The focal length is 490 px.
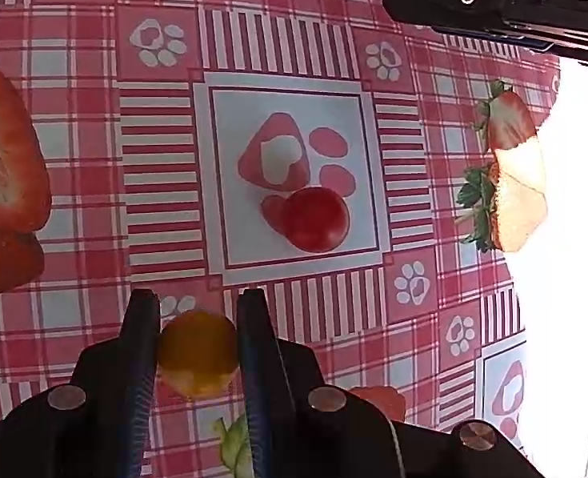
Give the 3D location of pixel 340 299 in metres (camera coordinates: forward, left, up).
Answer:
(0.186, -0.018, -0.023)

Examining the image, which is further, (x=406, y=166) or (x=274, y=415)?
(x=406, y=166)

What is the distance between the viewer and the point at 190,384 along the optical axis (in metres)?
0.110

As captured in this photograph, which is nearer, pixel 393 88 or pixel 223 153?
pixel 223 153

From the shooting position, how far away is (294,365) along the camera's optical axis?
96 mm

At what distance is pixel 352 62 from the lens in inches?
7.65

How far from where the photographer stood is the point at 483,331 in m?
0.227

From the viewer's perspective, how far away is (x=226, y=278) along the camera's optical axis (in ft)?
0.536

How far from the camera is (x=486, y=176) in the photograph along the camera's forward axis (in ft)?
0.760

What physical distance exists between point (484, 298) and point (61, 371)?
0.614 ft

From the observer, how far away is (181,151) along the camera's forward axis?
0.157 m

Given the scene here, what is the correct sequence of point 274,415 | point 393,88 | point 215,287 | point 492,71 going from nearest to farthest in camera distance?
point 274,415
point 215,287
point 393,88
point 492,71

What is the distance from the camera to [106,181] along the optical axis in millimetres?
145

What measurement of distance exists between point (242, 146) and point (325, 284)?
0.059 m

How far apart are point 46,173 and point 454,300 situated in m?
0.176

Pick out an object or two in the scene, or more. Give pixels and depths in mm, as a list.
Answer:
- yellow cherry tomato [198,353]: 109 mm
- cloth [167,150]: 155 mm

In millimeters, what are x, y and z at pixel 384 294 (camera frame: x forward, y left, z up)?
(196, -37, -22)

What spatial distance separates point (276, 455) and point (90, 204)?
10.1cm
